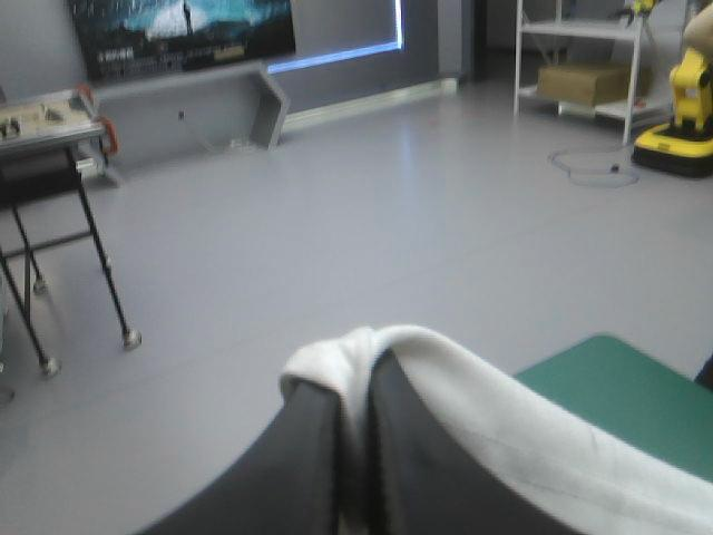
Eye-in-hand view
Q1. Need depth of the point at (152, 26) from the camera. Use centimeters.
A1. 386.2 centimeters, roughly.

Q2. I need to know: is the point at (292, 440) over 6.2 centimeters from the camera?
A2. yes

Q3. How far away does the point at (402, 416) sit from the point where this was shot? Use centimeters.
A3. Depth: 8.6 centimeters.

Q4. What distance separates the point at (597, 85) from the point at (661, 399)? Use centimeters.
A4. I get 339.7 centimeters.

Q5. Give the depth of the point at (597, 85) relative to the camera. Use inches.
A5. About 148.9 inches.

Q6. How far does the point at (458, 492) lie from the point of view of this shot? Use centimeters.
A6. I'd say 6.7 centimeters.

